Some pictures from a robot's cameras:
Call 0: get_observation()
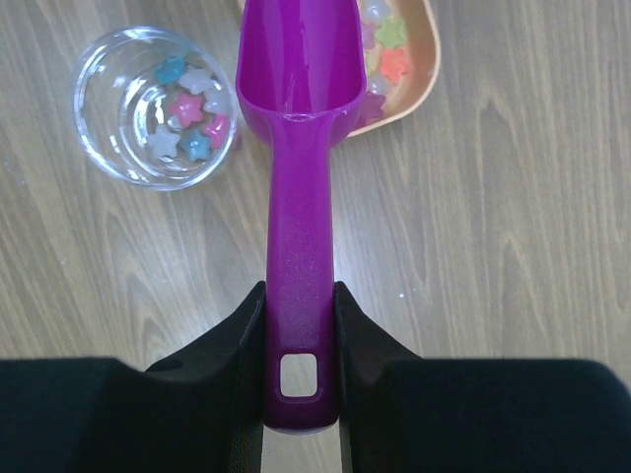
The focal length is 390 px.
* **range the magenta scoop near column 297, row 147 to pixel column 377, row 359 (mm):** 92
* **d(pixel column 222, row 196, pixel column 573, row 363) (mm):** 257
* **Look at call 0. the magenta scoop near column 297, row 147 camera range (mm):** 146
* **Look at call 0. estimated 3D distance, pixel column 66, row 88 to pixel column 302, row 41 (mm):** 165
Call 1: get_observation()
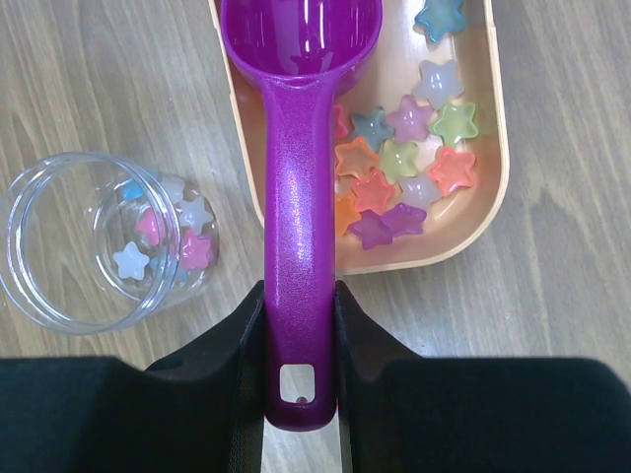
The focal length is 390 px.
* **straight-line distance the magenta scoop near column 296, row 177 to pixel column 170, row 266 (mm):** 83
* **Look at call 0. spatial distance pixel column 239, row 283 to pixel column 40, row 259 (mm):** 138
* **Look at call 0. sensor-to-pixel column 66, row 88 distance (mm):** 247
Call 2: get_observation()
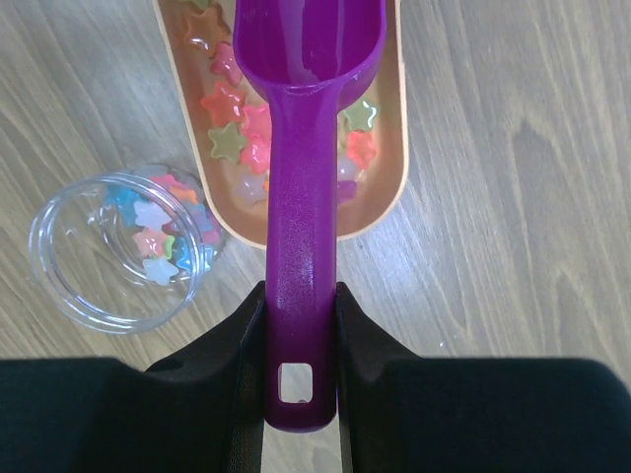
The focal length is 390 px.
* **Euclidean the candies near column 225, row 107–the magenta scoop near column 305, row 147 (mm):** 96
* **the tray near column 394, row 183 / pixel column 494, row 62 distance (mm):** 99
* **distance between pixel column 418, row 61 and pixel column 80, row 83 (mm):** 195
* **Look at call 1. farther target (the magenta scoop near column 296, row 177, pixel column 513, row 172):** pixel column 513, row 172
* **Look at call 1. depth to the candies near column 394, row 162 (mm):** 182
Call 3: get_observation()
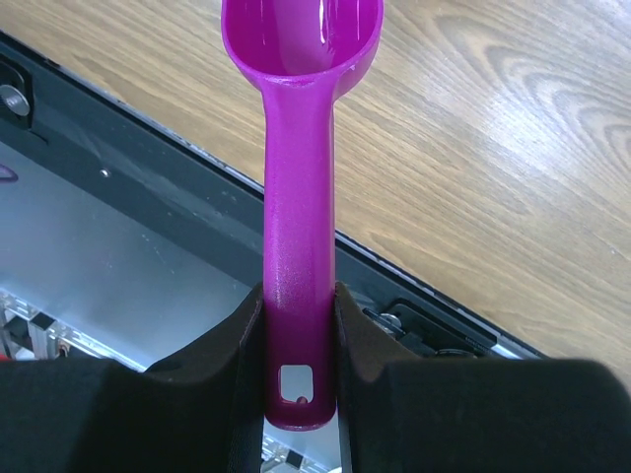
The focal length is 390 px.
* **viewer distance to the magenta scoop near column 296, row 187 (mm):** 122
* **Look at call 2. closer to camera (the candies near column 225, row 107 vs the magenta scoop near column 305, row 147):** magenta scoop
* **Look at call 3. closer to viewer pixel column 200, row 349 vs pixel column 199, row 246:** pixel column 200, row 349
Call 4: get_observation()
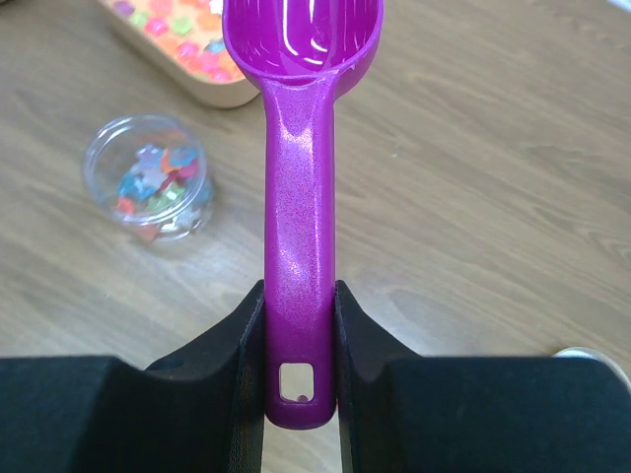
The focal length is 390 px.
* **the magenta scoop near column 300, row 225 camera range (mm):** 119
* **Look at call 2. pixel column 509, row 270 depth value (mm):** 260
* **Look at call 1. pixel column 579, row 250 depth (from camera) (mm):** 202
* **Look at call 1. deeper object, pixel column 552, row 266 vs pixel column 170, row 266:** pixel column 552, row 266
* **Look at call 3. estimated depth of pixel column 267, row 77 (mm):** 126
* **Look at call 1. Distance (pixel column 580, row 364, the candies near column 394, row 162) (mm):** 156
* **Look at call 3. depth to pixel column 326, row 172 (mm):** 124
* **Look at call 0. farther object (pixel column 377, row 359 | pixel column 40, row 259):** pixel column 40, row 259
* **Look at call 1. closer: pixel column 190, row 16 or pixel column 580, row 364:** pixel column 580, row 364
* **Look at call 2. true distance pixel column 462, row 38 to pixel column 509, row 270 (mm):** 149
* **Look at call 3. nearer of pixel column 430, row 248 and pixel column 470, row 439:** pixel column 470, row 439
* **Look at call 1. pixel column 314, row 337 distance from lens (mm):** 115
